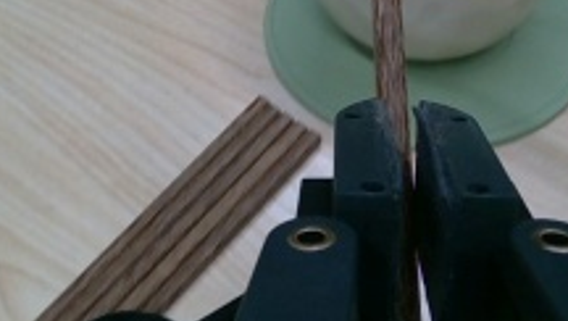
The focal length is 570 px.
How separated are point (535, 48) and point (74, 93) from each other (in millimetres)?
215

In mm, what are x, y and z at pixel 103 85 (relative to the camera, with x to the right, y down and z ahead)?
(-82, -35, 274)

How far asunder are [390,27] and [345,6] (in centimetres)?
11.9

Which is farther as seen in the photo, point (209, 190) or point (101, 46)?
point (101, 46)

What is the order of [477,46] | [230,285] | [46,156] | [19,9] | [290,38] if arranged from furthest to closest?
[19,9] > [290,38] > [46,156] > [477,46] > [230,285]

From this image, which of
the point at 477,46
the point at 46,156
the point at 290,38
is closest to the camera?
the point at 477,46

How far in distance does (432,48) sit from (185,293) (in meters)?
0.135

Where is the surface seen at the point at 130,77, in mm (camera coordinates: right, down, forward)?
(-70, -39, 275)

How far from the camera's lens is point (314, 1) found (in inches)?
11.35

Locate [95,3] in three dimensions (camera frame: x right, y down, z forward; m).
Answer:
(-0.097, -0.082, 0.308)

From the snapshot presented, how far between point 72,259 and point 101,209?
0.071 ft

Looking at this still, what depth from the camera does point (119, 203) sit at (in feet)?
0.774

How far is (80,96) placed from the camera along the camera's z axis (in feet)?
0.890

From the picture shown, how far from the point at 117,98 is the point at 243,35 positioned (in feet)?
0.218

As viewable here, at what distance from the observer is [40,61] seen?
287 millimetres

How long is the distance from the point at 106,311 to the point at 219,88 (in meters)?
0.108

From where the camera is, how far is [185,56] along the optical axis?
280mm

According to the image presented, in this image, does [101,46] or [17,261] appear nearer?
[17,261]

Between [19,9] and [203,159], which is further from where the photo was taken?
[19,9]

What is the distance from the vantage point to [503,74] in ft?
0.815

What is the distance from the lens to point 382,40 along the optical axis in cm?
11.1

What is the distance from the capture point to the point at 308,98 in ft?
0.828

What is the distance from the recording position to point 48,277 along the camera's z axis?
221 mm
